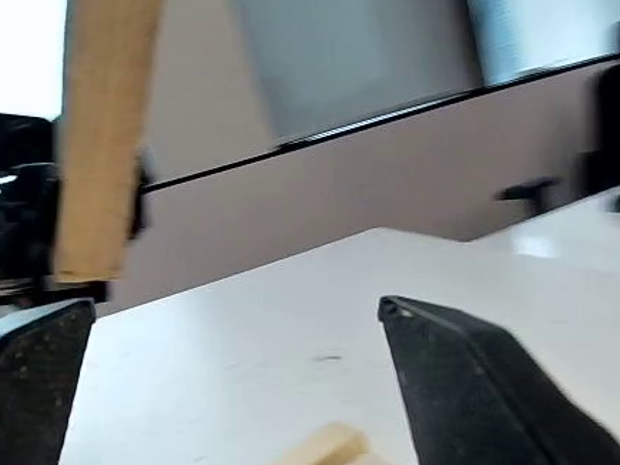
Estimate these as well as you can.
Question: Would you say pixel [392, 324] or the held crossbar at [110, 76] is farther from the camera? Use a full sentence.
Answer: Out of pixel [392, 324] and the held crossbar at [110, 76], the one further from the camera is the held crossbar at [110, 76].

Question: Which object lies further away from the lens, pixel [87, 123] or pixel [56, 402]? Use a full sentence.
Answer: Of pixel [87, 123] and pixel [56, 402], the more remote from the camera is pixel [87, 123].

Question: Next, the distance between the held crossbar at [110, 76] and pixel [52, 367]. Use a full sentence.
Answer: The 3D distance between the held crossbar at [110, 76] and pixel [52, 367] comes to 5.5 in.

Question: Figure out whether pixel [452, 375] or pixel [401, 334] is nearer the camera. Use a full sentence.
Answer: In this photo, of pixel [401, 334] and pixel [452, 375], the one closer to the camera is pixel [452, 375].

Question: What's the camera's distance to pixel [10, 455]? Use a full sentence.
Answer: Looking through the camera, pixel [10, 455] is about 2.3 in away.

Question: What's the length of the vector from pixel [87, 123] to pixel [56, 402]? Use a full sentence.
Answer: The distance separating pixel [87, 123] and pixel [56, 402] is roughly 5.4 in.

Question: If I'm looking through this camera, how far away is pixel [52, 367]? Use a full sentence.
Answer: Measured from the camera, pixel [52, 367] is 2.9 in away.

